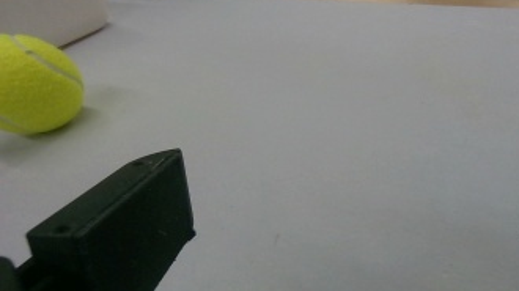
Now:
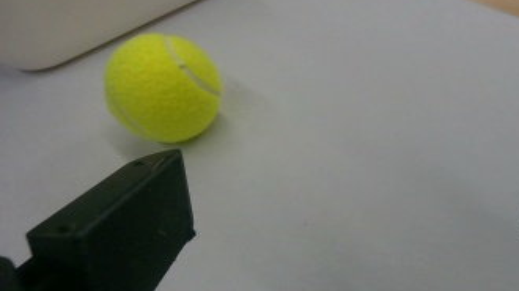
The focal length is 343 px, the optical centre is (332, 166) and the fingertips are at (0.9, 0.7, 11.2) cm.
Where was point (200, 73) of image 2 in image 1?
[50, 58]
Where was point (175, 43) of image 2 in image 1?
[22, 37]
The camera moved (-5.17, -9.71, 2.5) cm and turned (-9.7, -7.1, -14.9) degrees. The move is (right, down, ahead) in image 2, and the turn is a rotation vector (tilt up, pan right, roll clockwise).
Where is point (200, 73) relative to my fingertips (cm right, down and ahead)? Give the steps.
In image 1: (50, 58)
Lens distortion: small
Without the rotation = (50, 58) rotated by (9.7, 7.1, 14.9) degrees = (138, -63)
Shift in y = -63 - 73 = -136 px
Pixels from centre = -63 - 166 = -229 px
Depth = (focal length · move down - pixels from centre · move ahead) / shift = (343 · (-9.71) - (-229) · 2.5) / (-136) = (-3330.53 - (-572.5)) / (-136) = -2758.03 / (-136) = 20.3 cm
Right of the camera = (x - centre x) · depth / focal length = (200 - 332) · 20.3 / 343 = -7.8 cm
Down from the camera = (y - centre y) · depth / focal length = (73 - 166) · 20.3 / 343 = -5.5 cm
From the fingertips = (right, down, depth) - fingertips = (-7.8, -5.5, 20.3) - (0.9, 0.7, 11.2) = (-8.7, -6.2, 9.1) cm
If I closed now, would that point be between the fingertips? no
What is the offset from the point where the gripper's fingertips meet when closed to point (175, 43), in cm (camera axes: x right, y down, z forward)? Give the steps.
In image 1: (22, 37)
Lens distortion: small
Without the rotation = (22, 37) rotated by (9.7, 7.1, 14.9) degrees = (116, -91)
Shift in y = -91 - 43 = -134 px
Pixels from centre = -91 - 166 = -257 px
Depth = (focal length · move down - pixels from centre · move ahead) / shift = (343 · (-9.71) - (-257) · 2.5) / (-134) = (-3330.53 - (-642.5)) / (-134) = -2688.03 / (-134) = 20.1 cm
Right of the camera = (x - centre x) · depth / focal length = (175 - 332) · 20.1 / 343 = -9.2 cm
Down from the camera = (y - centre y) · depth / focal length = (43 - 166) · 20.1 / 343 = -7.2 cm
From the fingertips = (right, down, depth) - fingertips = (-9.2, -7.2, 20.1) - (0.9, 0.7, 11.2) = (-10.1, -7.9, 8.9) cm
If I closed now, would that point be between the fingertips? no
